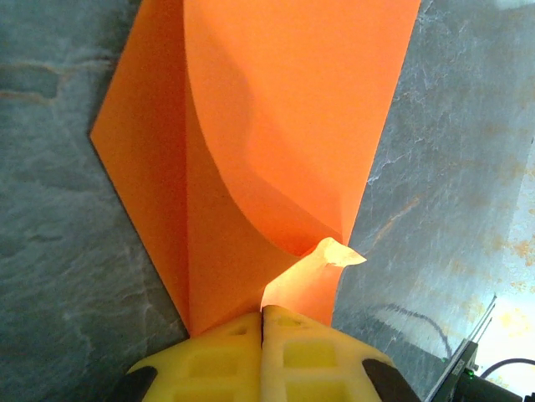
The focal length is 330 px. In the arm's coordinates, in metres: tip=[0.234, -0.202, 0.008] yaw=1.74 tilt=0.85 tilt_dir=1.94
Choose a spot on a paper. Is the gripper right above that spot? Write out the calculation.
Paper: pixel (276, 126)
Where the gripper would land: (263, 321)
Gap right in the picture ≈ 0.006 m
Gap up in the picture ≈ 0.054 m
Picture right, in the arm's axes = (cos(yaw), sin(yaw)) = (cos(1.74), sin(1.74)) = (-0.168, 0.986)
Picture up, in the arm's axes = (-sin(yaw), cos(yaw)) = (-0.986, -0.168)
Move = gap right * picture right + gap up * picture up = 0.006 * (-0.168, 0.986) + 0.054 * (-0.986, -0.168) = (-0.054, -0.003) m
Goal = tip + move = (0.234, -0.202) + (-0.054, -0.003) = (0.180, -0.205) m
Length of the move = sqrt((-0.054)^2 + (-0.003)^2) = 0.054 m
Lined up (within 0.02 m)? 0.054 >= 0.02, so no
